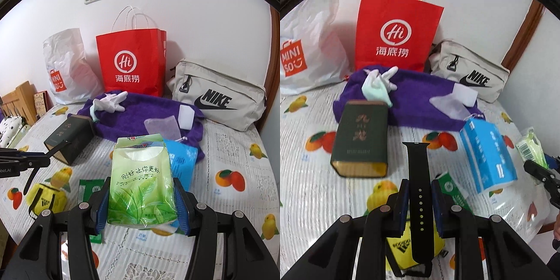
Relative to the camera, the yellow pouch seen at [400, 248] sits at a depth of 5.2 inches.
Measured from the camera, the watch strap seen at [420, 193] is 4.4 inches away.
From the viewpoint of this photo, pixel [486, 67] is 16.1 inches away.
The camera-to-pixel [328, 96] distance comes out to 11.0 inches.
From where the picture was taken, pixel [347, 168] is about 6.3 inches away.
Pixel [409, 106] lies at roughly 12.7 inches from the camera.
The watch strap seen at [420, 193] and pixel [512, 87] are 30.8 inches apart.
